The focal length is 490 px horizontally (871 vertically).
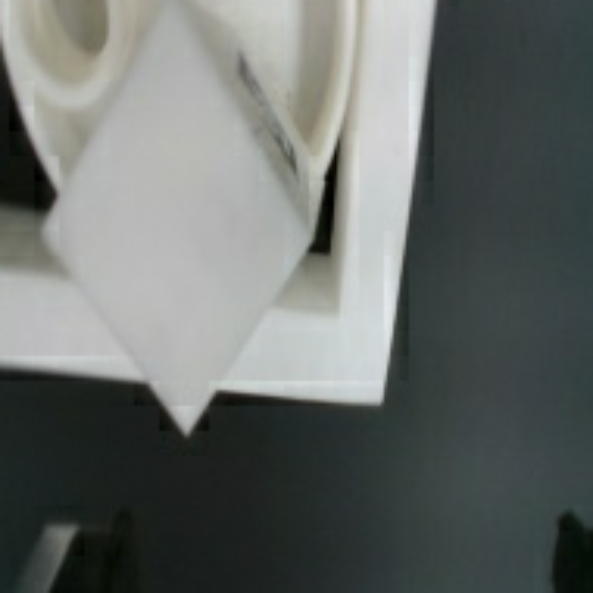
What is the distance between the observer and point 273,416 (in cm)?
21.6

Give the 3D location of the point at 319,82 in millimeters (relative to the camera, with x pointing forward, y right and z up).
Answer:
(167, 8, 41)

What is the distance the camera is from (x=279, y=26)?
6.54 inches

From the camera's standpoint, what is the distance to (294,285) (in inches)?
6.93

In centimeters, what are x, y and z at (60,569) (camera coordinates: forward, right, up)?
(7.2, -3.4, -2.2)

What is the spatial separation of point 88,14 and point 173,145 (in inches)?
3.72

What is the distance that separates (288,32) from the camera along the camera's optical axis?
16.6cm

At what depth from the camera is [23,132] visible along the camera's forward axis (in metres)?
0.179

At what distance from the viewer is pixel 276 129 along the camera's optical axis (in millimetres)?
120

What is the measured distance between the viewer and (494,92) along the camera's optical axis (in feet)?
0.606

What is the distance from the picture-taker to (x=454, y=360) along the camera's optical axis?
8.41 inches

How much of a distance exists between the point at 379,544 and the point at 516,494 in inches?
2.65

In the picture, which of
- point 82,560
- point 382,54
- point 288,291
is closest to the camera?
point 82,560

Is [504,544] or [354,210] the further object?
[504,544]

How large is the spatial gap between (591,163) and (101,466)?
21.6cm

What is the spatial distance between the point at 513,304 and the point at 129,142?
0.565 ft

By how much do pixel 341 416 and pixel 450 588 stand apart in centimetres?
8.4

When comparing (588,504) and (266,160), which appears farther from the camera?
(588,504)

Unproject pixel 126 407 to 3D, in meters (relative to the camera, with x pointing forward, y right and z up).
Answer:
(0.210, -0.071, -0.026)

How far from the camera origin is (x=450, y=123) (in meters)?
0.187

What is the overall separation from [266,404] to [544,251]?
0.123 metres

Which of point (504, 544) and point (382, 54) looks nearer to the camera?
point (382, 54)

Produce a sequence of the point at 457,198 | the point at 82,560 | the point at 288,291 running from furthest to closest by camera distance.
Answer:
the point at 457,198
the point at 288,291
the point at 82,560
